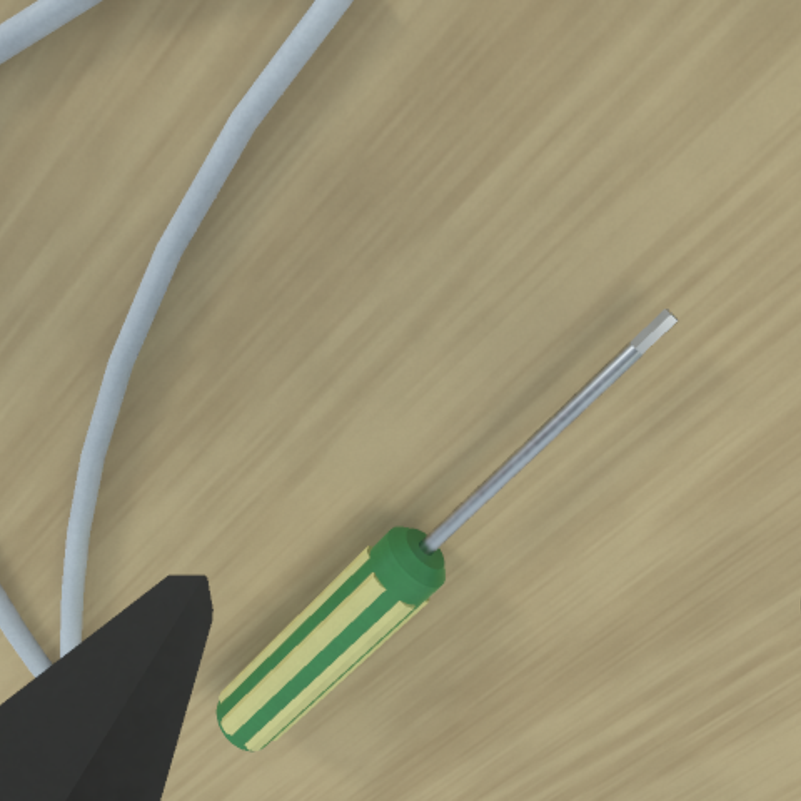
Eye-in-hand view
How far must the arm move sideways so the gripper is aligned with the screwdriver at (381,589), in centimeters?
2.4 left
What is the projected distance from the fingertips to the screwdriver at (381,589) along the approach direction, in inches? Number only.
1.7
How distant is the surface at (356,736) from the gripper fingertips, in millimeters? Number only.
126
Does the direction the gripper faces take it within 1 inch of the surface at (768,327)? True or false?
false
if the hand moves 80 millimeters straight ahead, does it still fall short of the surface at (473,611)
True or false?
false
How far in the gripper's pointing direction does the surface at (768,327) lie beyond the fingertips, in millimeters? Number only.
60
